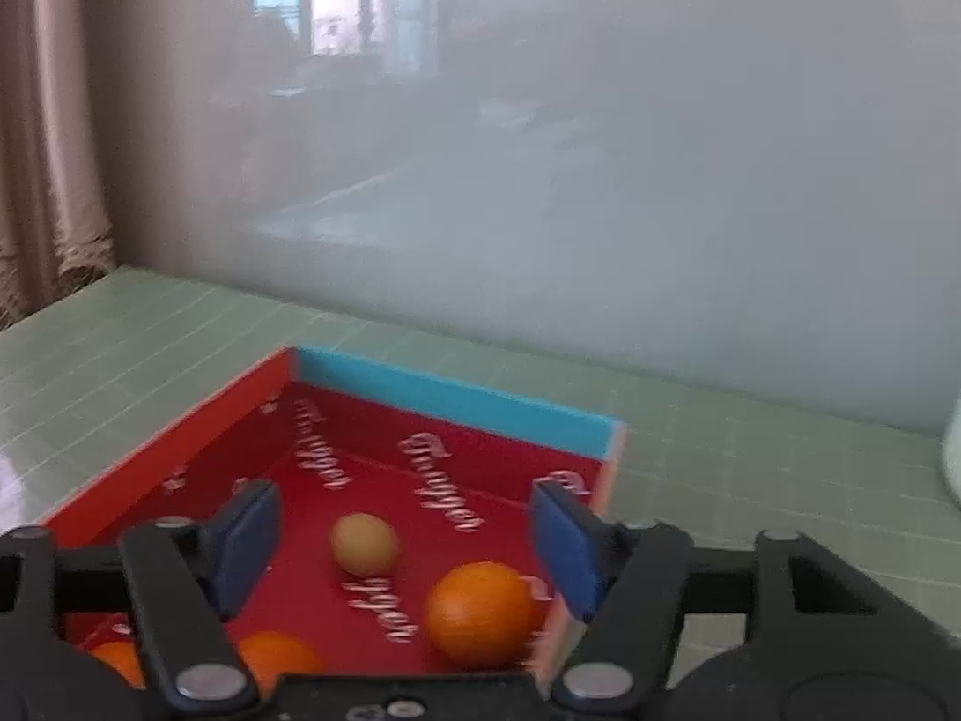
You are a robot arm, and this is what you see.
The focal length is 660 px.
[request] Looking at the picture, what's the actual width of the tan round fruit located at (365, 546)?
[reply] 2.8 cm
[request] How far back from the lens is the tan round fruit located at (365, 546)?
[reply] 25.8 cm
